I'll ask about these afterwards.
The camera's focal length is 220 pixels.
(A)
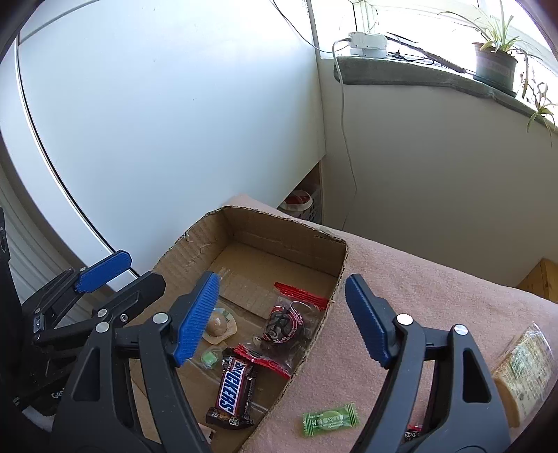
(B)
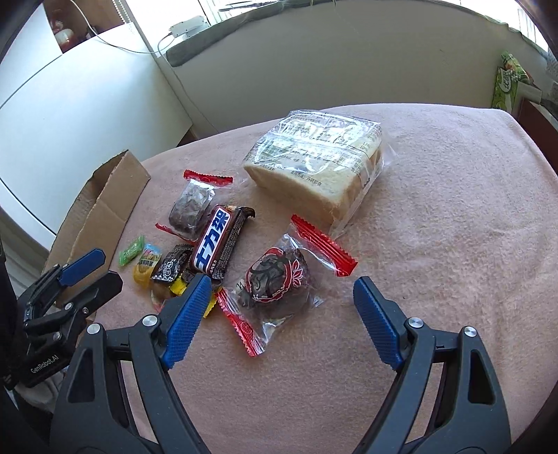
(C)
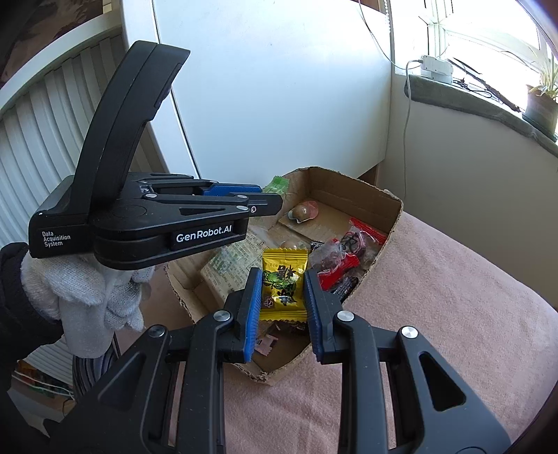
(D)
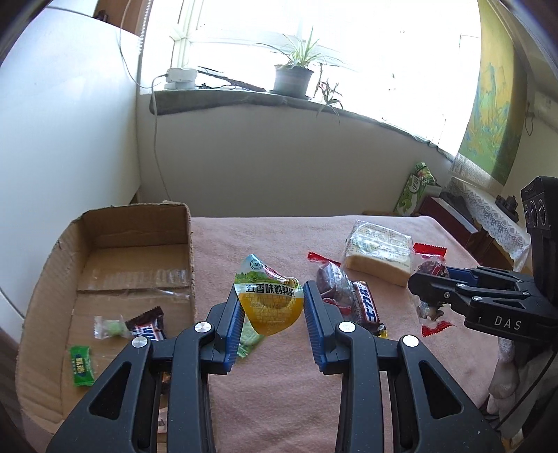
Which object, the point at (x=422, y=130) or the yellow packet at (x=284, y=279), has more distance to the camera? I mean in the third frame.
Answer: the point at (x=422, y=130)
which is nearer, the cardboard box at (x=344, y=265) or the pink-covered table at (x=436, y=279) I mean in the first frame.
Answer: the cardboard box
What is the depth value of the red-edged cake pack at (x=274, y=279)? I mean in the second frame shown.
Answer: 11.5 cm
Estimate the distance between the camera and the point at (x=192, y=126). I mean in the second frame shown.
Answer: 71.3 cm
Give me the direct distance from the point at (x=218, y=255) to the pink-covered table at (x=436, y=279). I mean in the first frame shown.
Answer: 26.6 cm
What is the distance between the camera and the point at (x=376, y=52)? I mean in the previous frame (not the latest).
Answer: 38.8 cm
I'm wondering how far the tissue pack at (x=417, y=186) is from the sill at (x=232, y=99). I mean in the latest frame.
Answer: 88.3 cm
